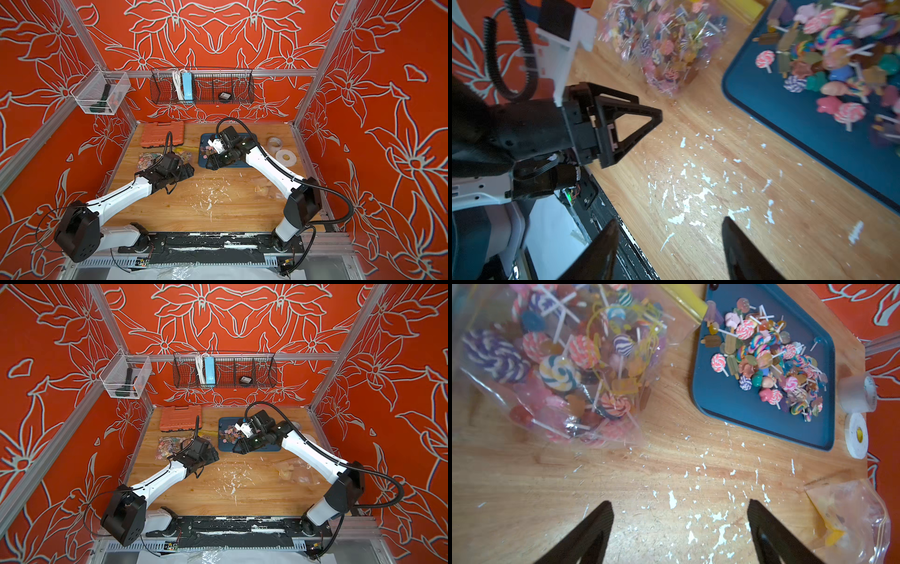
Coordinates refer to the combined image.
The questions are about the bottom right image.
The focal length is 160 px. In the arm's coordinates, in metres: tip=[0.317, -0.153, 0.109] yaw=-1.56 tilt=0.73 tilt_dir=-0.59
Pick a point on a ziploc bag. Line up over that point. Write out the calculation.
Ziploc bag: at (561, 368)
Going straight down, the gripper lands at: (640, 475)
Error right in the picture ≈ -0.075 m
Error up in the picture ≈ 0.093 m
Picture right, in the arm's axes = (cos(yaw), sin(yaw)) = (cos(-1.56), sin(-1.56)) = (0.011, -1.000)
Picture up, in the arm's axes = (-sin(yaw), cos(yaw)) = (1.000, 0.011)
Move = error right × picture right + error up × picture up = -0.075 × (0.011, -1.000) + 0.093 × (1.000, 0.011) = (0.092, 0.076) m
Goal = tip + move = (0.317, -0.153) + (0.092, 0.076) = (0.409, -0.077) m
Distance to move = √(0.092² + 0.076²) = 0.119 m
Already lined up (within 0.02 m)? 0.119 ≥ 0.02, so no
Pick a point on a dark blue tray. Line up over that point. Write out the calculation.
Dark blue tray: at (731, 400)
Going straight down, the gripper lands at: (640, 475)
Error right in the picture ≈ 0.136 m
Error up in the picture ≈ 0.095 m
Picture right, in the arm's axes = (cos(yaw), sin(yaw)) = (cos(-1.56), sin(-1.56)) = (0.011, -1.000)
Picture up, in the arm's axes = (-sin(yaw), cos(yaw)) = (1.000, 0.011)
Move = error right × picture right + error up × picture up = 0.136 × (0.011, -1.000) + 0.095 × (1.000, 0.011) = (0.096, -0.135) m
Goal = tip + move = (0.317, -0.153) + (0.096, -0.135) = (0.413, -0.288) m
Distance to move = √(0.096² + (-0.135)²) = 0.166 m
Already lined up (within 0.02 m)? 0.166 ≥ 0.02, so no
